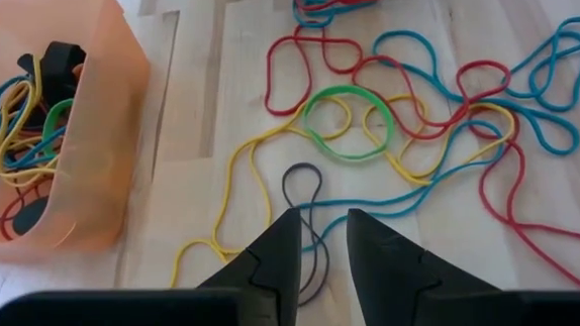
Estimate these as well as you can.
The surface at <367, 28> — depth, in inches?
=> 10.1 in.
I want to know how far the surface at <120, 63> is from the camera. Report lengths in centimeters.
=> 23.5 cm.
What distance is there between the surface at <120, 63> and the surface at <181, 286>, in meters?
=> 0.161 m.
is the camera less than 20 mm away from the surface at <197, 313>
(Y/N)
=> N.
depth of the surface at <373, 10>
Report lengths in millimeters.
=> 264 mm.
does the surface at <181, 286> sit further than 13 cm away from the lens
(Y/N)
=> Y.
